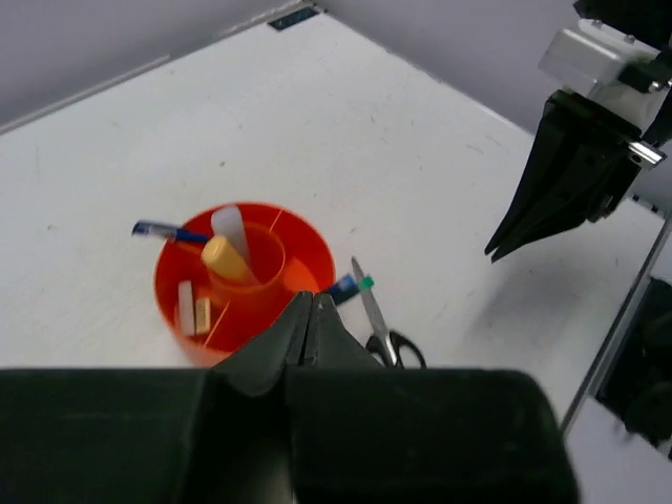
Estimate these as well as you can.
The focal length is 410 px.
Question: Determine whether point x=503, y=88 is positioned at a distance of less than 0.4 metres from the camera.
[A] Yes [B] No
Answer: [B]

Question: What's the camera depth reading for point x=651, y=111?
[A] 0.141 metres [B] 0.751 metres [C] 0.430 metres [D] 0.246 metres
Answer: [D]

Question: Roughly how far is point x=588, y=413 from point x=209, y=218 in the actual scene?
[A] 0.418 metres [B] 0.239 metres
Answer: [A]

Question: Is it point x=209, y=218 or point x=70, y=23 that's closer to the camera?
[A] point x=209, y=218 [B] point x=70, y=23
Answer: [A]

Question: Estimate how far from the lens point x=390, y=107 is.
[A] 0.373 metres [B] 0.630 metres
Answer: [B]

